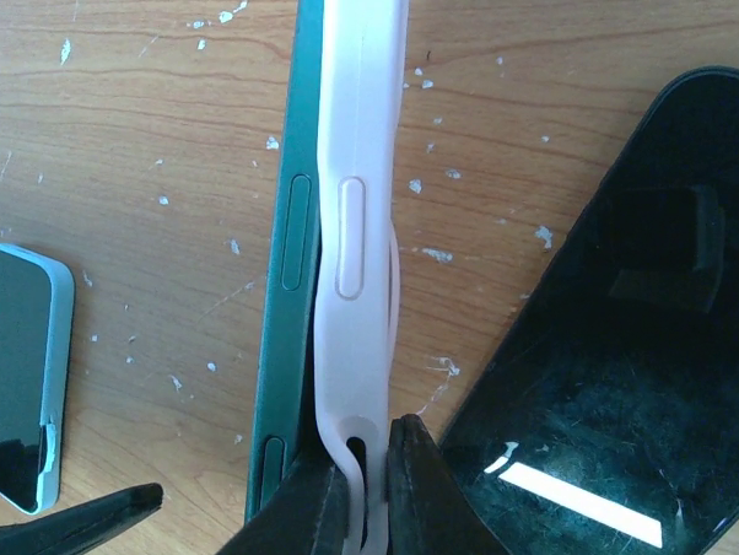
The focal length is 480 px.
Along the viewing direction, how far away is pixel column 321, row 321, in centimeters? Number only. Answer: 7.3
Range to pixel column 274, row 387, in centimeters? Number only. Answer: 7.5
How far is pixel column 127, row 34 from me, looking through this camera, in centimeters? Number only. Answer: 22.5
Quick one: depth of pixel column 333, row 380, in centimeters? Number only. Answer: 7.3
Report the depth value at pixel column 565, row 95. Use centimeters. Number only. Answer: 14.0
Pixel column 487, row 227 — depth, in centimeters? Number only. Answer: 15.3
